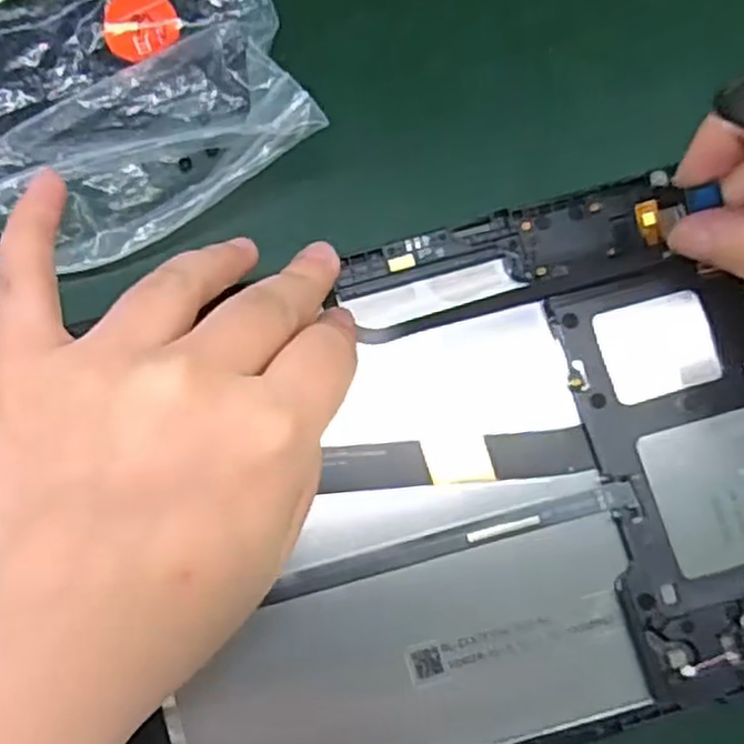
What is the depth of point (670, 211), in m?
0.212
